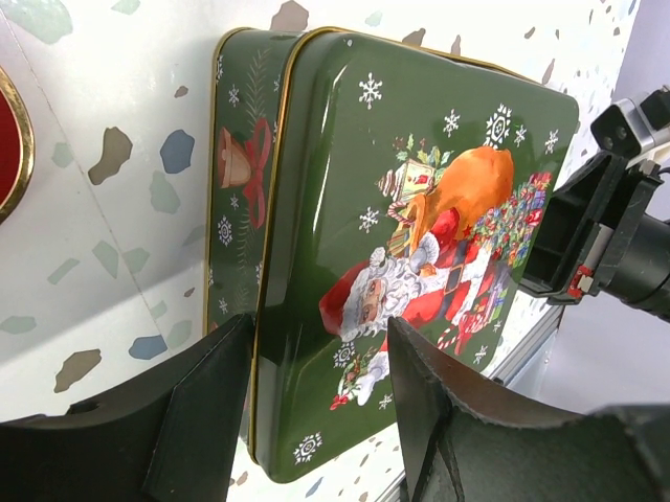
**How far is the spot at pixel (316, 146) from me, looking through this camera? Tell me briefly.**
About 11.1 centimetres from the camera.

**What's the straight distance from the spot at pixel (637, 213) over to the spot at pixel (454, 393)? Answer in a sentence.**
I get 23.5 centimetres.

**How far into the scene is the spot at pixel (216, 48), counting from the camera? Answer in a sentence.**
The camera is 14.0 centimetres from the spot at pixel (216, 48).

**What depth would a depth sensor at the camera report for the spot at pixel (61, 89)? Tell me briefly.**
11.6 centimetres.

**10 centimetres: is the spot at pixel (549, 177) farther than that from the camera? True or false?**
True

**depth from camera for the spot at pixel (109, 240)
Tell me briefly.**
Approximately 14.1 centimetres.

**How far back from the lens is the spot at pixel (454, 393)? Tell me briefly.**
Looks like 7.8 centimetres.

**Compute the norm of the vector from the spot at pixel (61, 89) to the spot at pixel (316, 146). Tell me briefly.**
7.6 centimetres

